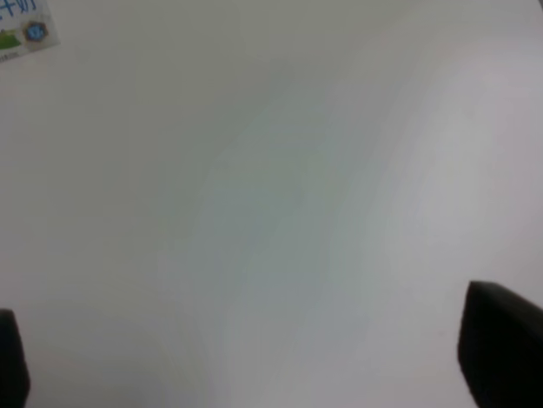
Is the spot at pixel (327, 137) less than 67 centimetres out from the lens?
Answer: Yes
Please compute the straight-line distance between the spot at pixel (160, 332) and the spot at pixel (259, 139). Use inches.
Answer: 7.2 inches or so.
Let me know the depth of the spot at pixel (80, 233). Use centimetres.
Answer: The camera is 40.6 centimetres from the spot at pixel (80, 233).
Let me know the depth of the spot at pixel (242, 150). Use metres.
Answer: It's about 0.451 metres away.
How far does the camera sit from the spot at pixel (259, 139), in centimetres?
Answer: The spot at pixel (259, 139) sits about 45.9 centimetres away.
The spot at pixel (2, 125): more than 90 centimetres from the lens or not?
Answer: No
